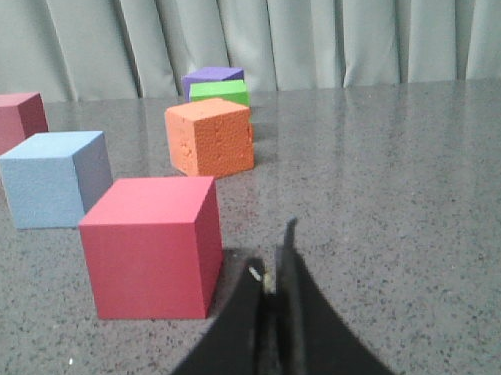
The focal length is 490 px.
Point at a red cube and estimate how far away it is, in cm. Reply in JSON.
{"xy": [151, 235], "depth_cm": 25.6}
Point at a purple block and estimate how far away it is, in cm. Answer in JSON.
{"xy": [213, 73], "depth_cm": 63.3}
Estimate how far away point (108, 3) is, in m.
0.744
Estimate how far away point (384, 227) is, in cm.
35.4
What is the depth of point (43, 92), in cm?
80.0
